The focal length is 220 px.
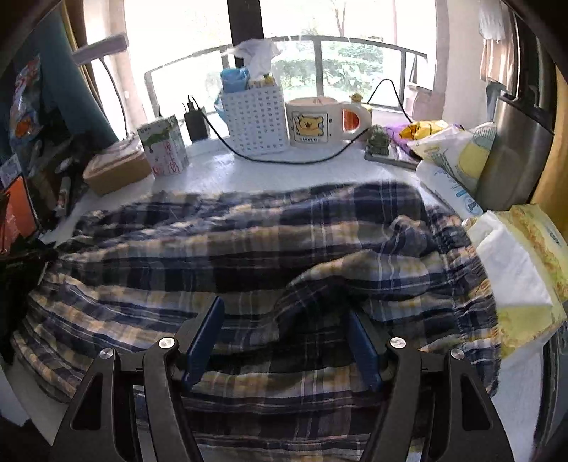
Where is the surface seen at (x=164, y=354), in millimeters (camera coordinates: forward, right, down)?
(64, -43, 41)

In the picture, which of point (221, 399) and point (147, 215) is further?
point (147, 215)

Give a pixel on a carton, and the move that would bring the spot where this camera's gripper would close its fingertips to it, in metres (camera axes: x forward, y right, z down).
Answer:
(165,149), offset (0.182, -0.199, -0.196)

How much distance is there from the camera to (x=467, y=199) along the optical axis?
0.185 metres

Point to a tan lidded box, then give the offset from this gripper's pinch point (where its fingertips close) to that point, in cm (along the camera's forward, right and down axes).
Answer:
(117, 171), offset (18.8, -31.6, -17.6)

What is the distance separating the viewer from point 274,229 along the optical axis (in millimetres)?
139

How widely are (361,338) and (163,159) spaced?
389mm

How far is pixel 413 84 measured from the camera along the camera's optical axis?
1.270m

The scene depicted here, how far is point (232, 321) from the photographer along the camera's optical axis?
12.9cm

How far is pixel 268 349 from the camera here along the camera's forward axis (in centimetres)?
11.4

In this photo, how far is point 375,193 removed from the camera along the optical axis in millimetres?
127

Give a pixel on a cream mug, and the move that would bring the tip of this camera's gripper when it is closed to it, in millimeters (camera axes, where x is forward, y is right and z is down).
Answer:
(312,121), offset (171, 48, -226)

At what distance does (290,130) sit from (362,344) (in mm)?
335

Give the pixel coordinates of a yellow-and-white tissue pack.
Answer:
(522, 270)

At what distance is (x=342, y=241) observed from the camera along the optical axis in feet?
0.405

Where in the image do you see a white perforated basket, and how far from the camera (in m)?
[256,121], 0.302 m

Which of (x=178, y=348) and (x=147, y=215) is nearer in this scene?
(x=178, y=348)

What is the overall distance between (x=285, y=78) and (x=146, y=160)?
1695 mm

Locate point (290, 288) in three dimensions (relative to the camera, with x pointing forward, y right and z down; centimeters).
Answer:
(12.5, 0.5, 2.6)

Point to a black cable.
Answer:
[301, 162]

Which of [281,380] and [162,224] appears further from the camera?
[162,224]

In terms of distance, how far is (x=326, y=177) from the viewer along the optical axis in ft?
0.900
